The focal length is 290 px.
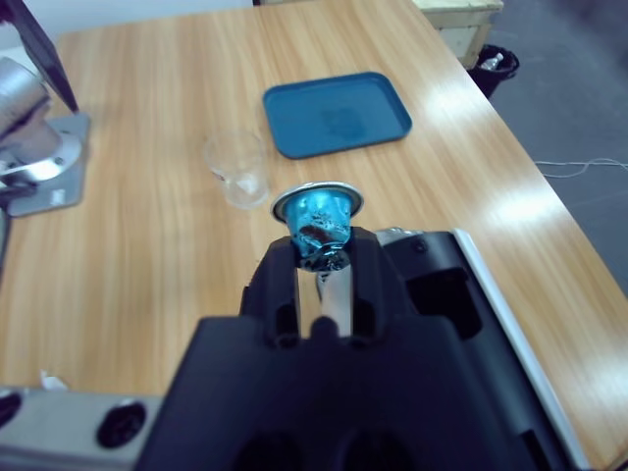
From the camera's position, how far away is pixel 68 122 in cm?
47.9

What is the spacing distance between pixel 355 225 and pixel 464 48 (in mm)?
1194

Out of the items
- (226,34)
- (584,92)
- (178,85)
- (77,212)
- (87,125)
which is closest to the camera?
(77,212)

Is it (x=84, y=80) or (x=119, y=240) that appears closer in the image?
(x=119, y=240)

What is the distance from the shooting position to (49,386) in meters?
0.31

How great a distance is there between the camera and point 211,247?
1.294ft

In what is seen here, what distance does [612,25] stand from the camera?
2124 mm

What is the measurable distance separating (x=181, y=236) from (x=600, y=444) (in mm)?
565

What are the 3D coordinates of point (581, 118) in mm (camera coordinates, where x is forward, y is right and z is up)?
(1624, 1481, 751)

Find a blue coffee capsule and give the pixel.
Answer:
[320, 216]

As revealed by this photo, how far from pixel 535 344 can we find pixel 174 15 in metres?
0.98

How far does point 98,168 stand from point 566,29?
3.04 meters

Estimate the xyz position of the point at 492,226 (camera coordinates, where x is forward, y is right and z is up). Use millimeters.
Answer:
(423, 247, 34)

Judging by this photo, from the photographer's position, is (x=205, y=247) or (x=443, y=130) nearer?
(x=205, y=247)

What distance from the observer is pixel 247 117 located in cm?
49.9

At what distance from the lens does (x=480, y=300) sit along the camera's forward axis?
0.15 metres

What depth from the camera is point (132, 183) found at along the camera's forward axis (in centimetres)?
43.4

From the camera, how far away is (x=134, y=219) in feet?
1.34
